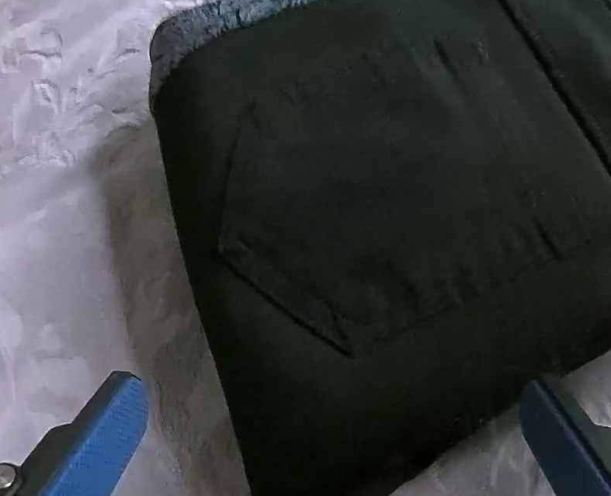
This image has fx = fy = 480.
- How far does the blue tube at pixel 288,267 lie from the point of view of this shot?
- I don't see the blue tube anywhere in the frame.
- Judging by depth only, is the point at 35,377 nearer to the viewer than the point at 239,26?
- no
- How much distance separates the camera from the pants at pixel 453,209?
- 16 cm
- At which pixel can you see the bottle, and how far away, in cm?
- There isn't a bottle in this view.
